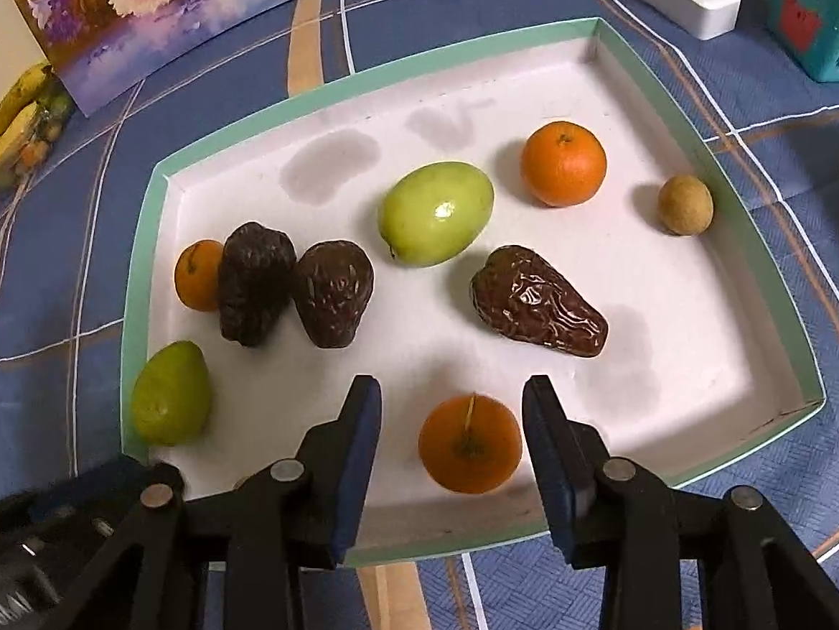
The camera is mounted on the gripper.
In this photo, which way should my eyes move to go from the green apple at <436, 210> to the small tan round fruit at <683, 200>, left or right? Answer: right
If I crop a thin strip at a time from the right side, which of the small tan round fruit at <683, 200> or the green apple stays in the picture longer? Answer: the green apple
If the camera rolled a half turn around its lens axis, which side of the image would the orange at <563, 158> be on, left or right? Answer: left
